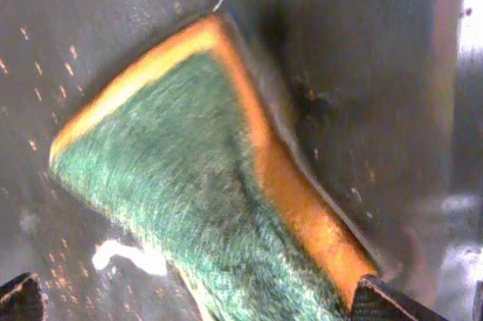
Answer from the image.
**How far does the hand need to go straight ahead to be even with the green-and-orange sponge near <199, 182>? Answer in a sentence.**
Along the gripper's pointing direction, the green-and-orange sponge near <199, 182> lies ahead of the fingertips by 26 mm.

